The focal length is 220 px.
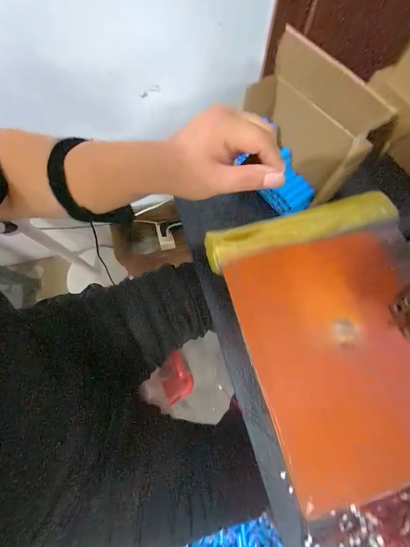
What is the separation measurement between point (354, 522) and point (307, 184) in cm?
44.3

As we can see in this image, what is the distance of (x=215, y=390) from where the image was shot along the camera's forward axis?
91.4cm

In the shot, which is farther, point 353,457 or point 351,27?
point 351,27

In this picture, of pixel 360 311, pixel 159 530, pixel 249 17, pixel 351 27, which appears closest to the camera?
pixel 360 311

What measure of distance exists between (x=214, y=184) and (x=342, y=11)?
664mm

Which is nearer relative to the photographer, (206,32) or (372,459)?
(372,459)

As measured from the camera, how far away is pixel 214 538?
2.034 ft

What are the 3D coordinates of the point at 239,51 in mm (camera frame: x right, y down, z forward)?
(95, -603, 590)

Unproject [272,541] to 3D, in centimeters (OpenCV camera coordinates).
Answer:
(20.1, 79.8, 64.7)

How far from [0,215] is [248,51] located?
726 mm

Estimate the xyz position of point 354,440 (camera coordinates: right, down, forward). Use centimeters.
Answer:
(13.2, 14.8, 19.2)

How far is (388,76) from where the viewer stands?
38.0 centimetres

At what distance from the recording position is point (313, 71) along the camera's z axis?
0.256 meters

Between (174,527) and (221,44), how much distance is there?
3.348 feet

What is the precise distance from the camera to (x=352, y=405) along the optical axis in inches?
8.13

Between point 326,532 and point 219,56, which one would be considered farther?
point 219,56

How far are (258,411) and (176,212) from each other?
79.3cm

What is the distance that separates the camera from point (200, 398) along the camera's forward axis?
0.903 m

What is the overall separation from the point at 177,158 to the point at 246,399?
12.01 inches

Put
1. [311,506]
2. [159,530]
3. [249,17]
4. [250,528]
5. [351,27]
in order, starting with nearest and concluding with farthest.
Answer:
[311,506]
[159,530]
[249,17]
[351,27]
[250,528]

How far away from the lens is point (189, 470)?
40.5 centimetres

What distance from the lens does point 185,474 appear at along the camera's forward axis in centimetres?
40.1

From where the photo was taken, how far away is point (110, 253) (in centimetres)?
109.4
